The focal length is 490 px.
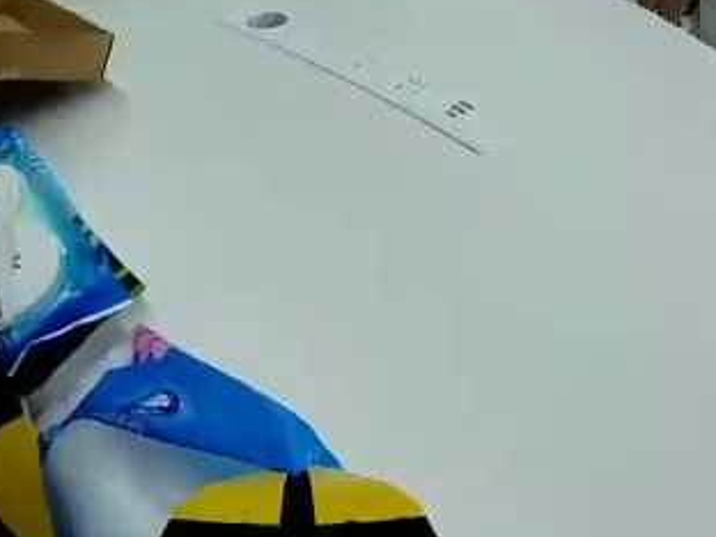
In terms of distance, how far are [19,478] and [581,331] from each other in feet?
0.778

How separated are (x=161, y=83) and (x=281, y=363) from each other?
0.258 meters

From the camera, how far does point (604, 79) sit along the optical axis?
1.318 feet

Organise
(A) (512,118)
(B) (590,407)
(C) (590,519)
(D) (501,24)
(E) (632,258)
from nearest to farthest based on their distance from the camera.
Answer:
(C) (590,519), (B) (590,407), (E) (632,258), (A) (512,118), (D) (501,24)

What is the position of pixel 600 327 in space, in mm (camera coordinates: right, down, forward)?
(126, 30, 227)

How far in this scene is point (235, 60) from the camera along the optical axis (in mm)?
361

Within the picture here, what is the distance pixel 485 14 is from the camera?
1.522 feet

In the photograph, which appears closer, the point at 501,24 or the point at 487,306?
the point at 487,306

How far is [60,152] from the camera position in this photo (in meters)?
0.278

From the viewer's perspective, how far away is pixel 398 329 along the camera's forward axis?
0.717ft

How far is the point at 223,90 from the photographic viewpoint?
0.331m

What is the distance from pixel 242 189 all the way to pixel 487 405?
174mm

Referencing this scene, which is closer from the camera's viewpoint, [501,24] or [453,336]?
[453,336]

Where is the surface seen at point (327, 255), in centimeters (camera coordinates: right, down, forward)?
(-1.5, -0.6, 24.1)

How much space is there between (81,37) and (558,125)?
361 mm

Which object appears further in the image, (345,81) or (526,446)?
(345,81)

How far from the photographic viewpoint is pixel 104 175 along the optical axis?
0.266 meters

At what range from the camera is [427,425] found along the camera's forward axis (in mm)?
191

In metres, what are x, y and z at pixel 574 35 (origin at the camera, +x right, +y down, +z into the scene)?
(0.254, -0.259, 0.465)

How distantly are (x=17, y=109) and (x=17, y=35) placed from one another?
0.334 feet

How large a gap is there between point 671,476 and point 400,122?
269 mm

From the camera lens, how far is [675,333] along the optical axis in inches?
8.96

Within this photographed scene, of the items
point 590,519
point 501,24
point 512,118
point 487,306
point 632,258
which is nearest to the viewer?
point 590,519
